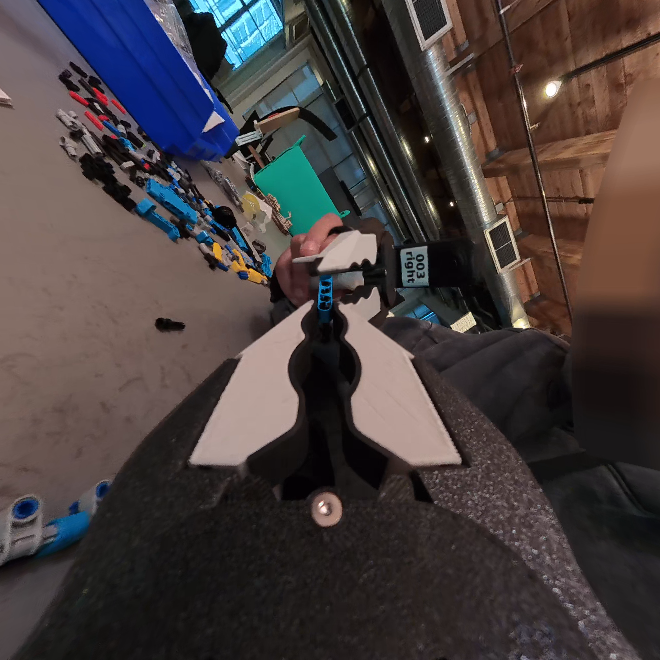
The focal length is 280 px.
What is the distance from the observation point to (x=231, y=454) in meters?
0.065

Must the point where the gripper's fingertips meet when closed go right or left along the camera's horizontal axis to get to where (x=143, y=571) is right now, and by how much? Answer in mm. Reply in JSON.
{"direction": "left", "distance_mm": 30}

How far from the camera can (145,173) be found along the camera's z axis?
0.313 meters

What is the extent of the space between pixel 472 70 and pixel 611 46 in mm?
1497

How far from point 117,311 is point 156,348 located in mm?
31

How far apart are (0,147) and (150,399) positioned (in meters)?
0.173

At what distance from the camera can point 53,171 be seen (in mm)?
190

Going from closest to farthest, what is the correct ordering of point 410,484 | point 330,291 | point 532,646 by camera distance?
1. point 532,646
2. point 410,484
3. point 330,291

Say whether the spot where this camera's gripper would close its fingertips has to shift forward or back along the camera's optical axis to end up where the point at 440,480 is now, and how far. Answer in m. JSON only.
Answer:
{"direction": "back", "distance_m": 0.092}

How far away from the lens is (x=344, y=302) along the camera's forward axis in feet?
0.643

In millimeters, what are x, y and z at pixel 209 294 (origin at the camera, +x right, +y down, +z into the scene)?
(-125, -37, 287)

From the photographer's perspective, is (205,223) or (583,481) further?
(205,223)

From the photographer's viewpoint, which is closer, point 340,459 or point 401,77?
point 340,459

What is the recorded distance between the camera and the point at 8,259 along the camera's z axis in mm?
131

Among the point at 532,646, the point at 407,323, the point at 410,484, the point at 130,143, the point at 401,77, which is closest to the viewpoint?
the point at 532,646

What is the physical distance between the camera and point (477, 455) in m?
0.065

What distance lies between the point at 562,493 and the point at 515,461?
0.265 m

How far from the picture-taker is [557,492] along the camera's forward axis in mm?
244

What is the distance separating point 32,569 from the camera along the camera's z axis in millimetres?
86

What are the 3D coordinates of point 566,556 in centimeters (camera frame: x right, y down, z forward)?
(4.2, 4.1, 5.0)

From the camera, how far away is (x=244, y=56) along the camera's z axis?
16.062 feet

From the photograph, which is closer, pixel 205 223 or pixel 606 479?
pixel 606 479

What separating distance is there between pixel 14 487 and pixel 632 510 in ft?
1.248

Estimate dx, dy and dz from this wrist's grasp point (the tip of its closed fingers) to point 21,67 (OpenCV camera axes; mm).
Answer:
(-250, -198, 72)

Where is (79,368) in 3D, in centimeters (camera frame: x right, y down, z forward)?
(-11.9, 1.8, 13.2)

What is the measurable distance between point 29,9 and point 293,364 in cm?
50.2

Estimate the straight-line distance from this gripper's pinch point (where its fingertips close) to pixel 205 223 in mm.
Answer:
308
